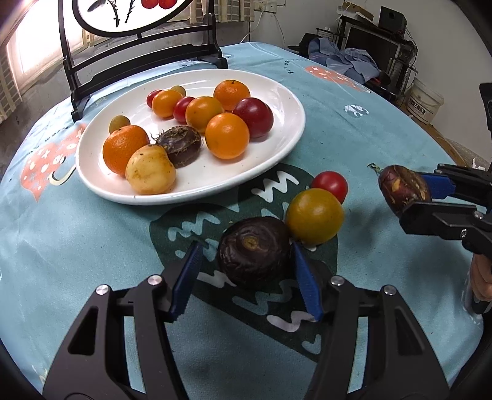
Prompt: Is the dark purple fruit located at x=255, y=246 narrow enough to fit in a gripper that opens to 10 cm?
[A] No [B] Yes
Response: [B] Yes

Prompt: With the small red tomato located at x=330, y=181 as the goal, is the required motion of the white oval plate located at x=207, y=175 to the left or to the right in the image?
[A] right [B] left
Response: [A] right

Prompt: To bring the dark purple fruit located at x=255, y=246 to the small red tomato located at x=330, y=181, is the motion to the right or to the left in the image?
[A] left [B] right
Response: [B] right

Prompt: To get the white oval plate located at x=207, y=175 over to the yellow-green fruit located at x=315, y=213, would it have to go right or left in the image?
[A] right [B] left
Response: [A] right

